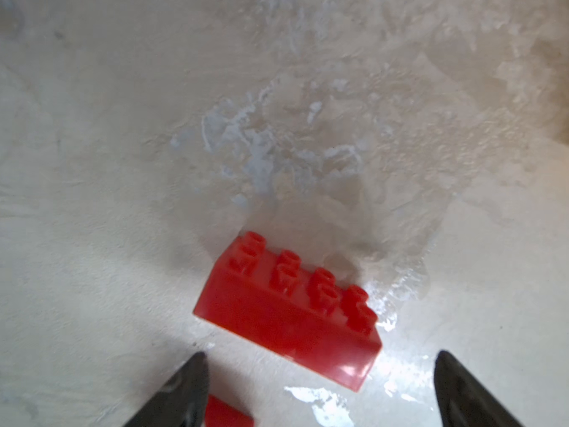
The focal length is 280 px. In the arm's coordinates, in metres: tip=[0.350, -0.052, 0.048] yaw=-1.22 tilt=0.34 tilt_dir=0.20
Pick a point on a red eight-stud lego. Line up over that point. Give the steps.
Red eight-stud lego: at (289, 312)
Spot straight below the gripper: (317, 348)
Gap right in the picture ≈ -0.010 m
Gap up in the picture ≈ 0.012 m
Picture right, in the arm's axes = (cos(yaw), sin(yaw)) = (cos(-1.22), sin(-1.22)) = (0.344, -0.939)
Picture up, in the arm's axes = (-sin(yaw), cos(yaw)) = (0.939, 0.344)
Move = gap right × picture right + gap up × picture up = -0.010 × (0.344, -0.939) + 0.012 × (0.939, 0.344) = (0.008, 0.014) m
New position = tip + move = (0.350, -0.052) + (0.008, 0.014) = (0.358, -0.038) m
Length of the move = √(0.008² + 0.014²) = 0.016 m
Lined up before moving (within 0.02 m)? 0.016 < 0.02, so yes
